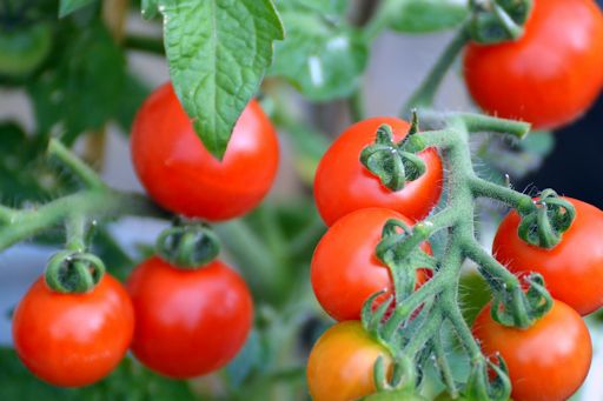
Of the green calyx seen at (395, 158) and the green stem seen at (436, 74), the more remote from the camera is the green stem.
Taking its longest dimension, the tomato cluster seen at (157, 286) measures about 0.068 m.
The breadth of the green stem seen at (436, 74) is about 0.003 m.
